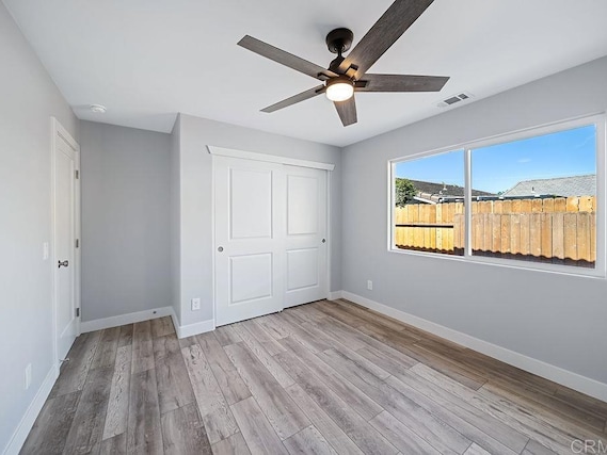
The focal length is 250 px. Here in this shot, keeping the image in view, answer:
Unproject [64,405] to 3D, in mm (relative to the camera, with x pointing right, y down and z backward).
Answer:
(-1714, 1273, -1720)

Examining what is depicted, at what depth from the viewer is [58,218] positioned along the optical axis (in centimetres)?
218

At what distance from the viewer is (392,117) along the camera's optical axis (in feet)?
9.62

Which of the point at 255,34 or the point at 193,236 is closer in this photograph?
the point at 255,34

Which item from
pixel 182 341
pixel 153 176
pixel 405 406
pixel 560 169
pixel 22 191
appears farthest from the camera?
pixel 153 176

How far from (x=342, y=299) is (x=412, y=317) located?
3.81 feet

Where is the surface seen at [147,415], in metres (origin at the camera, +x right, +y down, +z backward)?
(-1.07, 1.28, -1.66)

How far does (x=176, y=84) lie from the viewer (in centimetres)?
212

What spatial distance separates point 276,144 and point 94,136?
2.19m

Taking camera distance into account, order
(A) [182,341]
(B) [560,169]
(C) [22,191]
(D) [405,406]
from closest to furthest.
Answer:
(C) [22,191], (D) [405,406], (B) [560,169], (A) [182,341]

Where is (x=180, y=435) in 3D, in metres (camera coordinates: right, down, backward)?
(-0.76, 1.29, -1.52)

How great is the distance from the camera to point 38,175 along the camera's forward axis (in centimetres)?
170

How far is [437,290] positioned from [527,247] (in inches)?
36.3

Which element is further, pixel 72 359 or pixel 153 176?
pixel 153 176

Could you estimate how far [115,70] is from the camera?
6.21 feet

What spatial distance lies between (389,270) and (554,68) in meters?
2.43

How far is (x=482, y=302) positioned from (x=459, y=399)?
104cm

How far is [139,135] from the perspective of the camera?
314 centimetres

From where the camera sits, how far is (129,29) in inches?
58.5

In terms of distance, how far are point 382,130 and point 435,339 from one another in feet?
8.58

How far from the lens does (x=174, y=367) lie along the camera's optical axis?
7.22 feet

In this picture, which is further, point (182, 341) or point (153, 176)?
point (153, 176)

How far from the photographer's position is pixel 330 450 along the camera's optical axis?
1.45 meters
